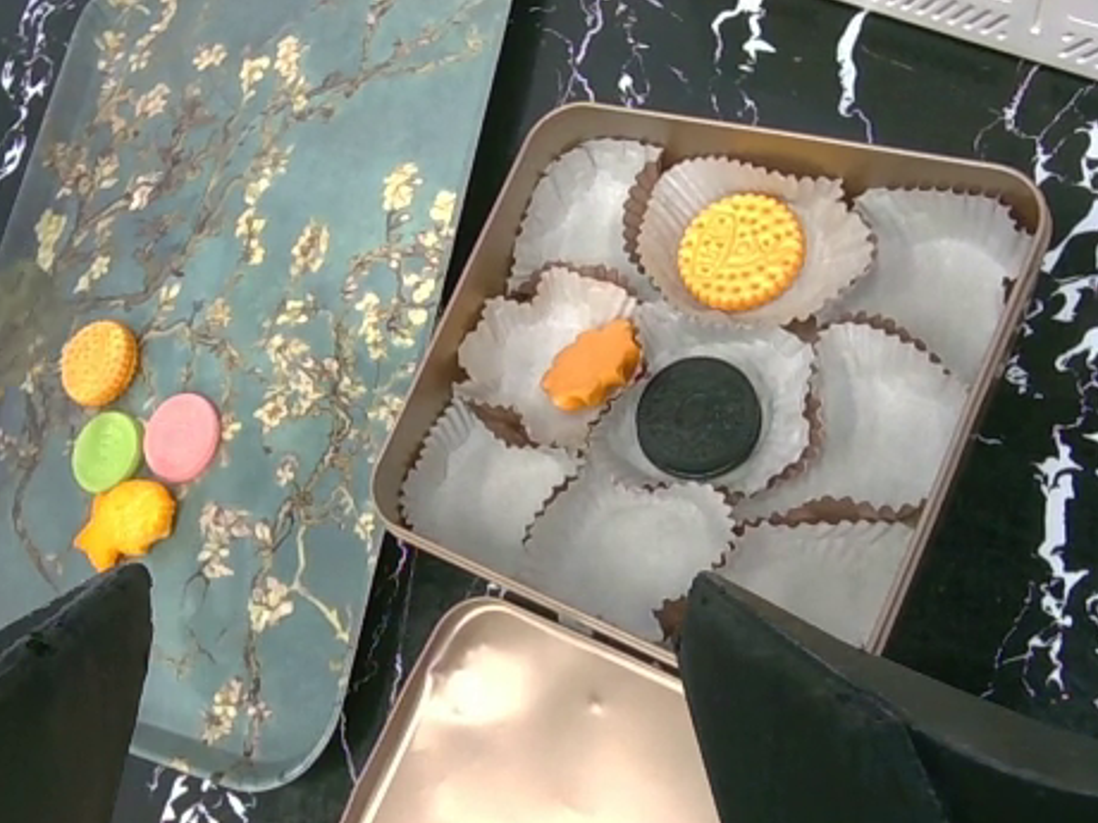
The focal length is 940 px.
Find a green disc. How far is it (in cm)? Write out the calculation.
Pixel: (106, 452)
Opposite edges: (106, 413), (106, 490)
Size in the image = 490 − 413 = 77 px
Actual size ≈ 4.1 cm
Depth = focal length × actual size ÷ size in the image = 940 × 4.1 ÷ 77 = 50.1 cm
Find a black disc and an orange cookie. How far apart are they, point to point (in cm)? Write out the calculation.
Black disc: pixel (700, 409), depth ≈ 35.1 cm
Orange cookie: pixel (743, 246), depth ≈ 35.9 cm
Gap across the image ≈ 6.6 cm
Depth gap = 35.9 − 35.1 = 0.8 cm
Total distance = √(gap across the image² + depth gap²) = √(6.6² + 0.8²) = 6.6 cm
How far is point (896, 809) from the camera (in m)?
0.081
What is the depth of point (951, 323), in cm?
31.0
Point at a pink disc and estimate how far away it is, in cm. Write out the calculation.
Pixel: (184, 425)
Opposite edges: (182, 394), (182, 480)
Size in the image = 480 − 394 = 86 px
Actual size ≈ 4.5 cm
Depth = focal length × actual size ÷ size in the image = 940 × 4.5 ÷ 86 = 49.2 cm
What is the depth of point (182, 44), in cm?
55.8
